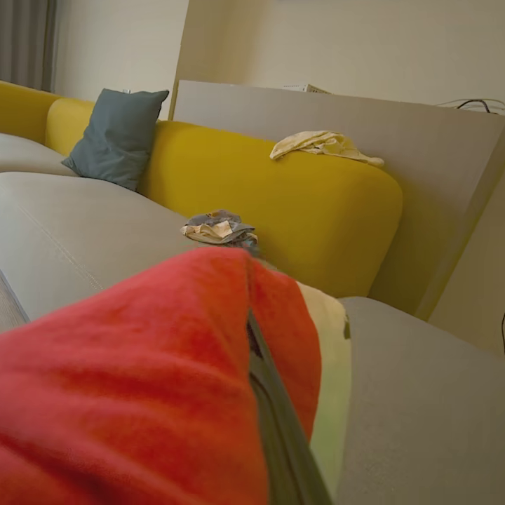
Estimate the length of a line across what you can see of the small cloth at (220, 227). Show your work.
Physical size ≈ 18.7 cm
Edges: (189, 219), (257, 237)
Apparent size = sqrt((257 - 189)^2 + (237 - 219)^2) = 70 px
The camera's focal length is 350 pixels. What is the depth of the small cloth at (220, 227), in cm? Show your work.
Distance from the camera = focal length * physical size / apparent size = 350 * 18.7 / 70 = 93.5 cm
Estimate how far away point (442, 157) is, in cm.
96.0
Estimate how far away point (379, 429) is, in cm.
40.7
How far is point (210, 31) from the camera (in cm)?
181.5
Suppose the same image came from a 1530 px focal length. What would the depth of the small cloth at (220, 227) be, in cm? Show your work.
Distance from the camera = focal length * physical size / apparent size = 1530 * 18.7 / 70 = 408.7 cm
